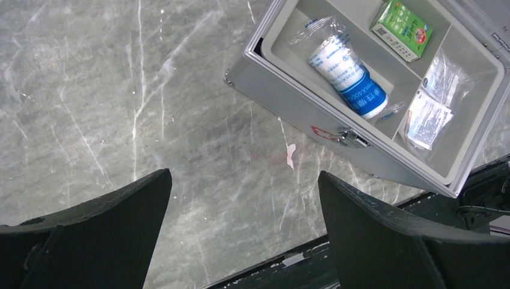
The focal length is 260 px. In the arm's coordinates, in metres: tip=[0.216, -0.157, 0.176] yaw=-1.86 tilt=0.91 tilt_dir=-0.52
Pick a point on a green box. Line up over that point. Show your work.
Green box: pixel (402, 30)
Where the gripper would land: (209, 158)
Error right in the picture ~ 0.172 m
Error up in the picture ~ 0.130 m
Picture right, in the arm's axes = (cos(yaw), sin(yaw)) = (cos(-1.86), sin(-1.86)) = (-0.285, -0.958)
Picture up, in the arm's axes = (-sin(yaw), cos(yaw)) = (0.958, -0.285)
Move = error right * picture right + error up * picture up = 0.172 * (-0.285, -0.958) + 0.130 * (0.958, -0.285) = (0.076, -0.202) m
New position = tip + move = (0.216, -0.157) + (0.076, -0.202) = (0.292, -0.359) m
Distance to move = sqrt(0.076**2 + (-0.202)**2) = 0.216 m
Already lined up (within 0.02 m)? 0.216 >= 0.02, so no
